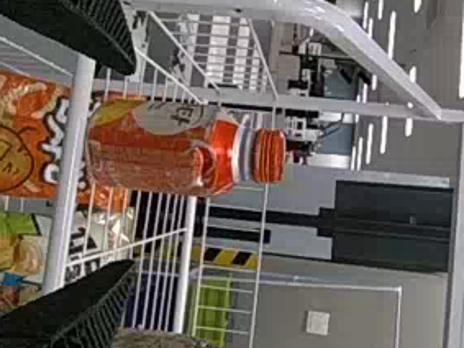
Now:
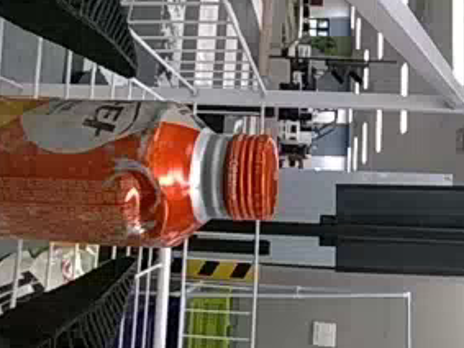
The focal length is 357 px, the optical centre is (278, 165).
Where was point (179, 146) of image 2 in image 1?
[226, 134]
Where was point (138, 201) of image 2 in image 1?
[201, 165]
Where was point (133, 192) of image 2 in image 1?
[200, 160]
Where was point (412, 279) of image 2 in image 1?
[404, 276]
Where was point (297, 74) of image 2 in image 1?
[306, 72]
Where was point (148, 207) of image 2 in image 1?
[206, 169]
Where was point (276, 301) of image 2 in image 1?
[274, 287]
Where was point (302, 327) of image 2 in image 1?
[297, 314]
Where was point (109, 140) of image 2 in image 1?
[186, 128]
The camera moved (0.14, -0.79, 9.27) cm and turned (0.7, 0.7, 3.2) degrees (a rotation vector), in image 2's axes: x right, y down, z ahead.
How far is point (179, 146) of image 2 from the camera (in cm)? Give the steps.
In image 1: (226, 134)
Lens distortion: small
Without the rotation = (226, 134) rotated by (-0.7, -0.7, -3.2) degrees = (220, 141)
Parallax in x = 220 - 179 = 41 px
Pixels from centre = 220 - 278 = -58 px
Depth = (focal length * move right - pixels from centre * move ahead) / parallax = (357 * 0.14 - (-58) * 9.27) / 41 = (49.98 - (-537.66)) / 41 = 587.64 / 41 = 14.3 cm
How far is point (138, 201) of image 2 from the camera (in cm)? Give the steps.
In image 1: (201, 165)
Lens distortion: small
Without the rotation = (201, 165) rotated by (-0.7, -0.7, -3.2) degrees = (197, 174)
Parallax in x = 197 - 138 = 59 px
Pixels from centre = 197 - 278 = -81 px
Depth = (focal length * move right - pixels from centre * move ahead) / parallax = (357 * 0.14 - (-81) * 9.27) / 59 = (49.98 - (-750.87)) / 59 = 800.85 / 59 = 13.6 cm
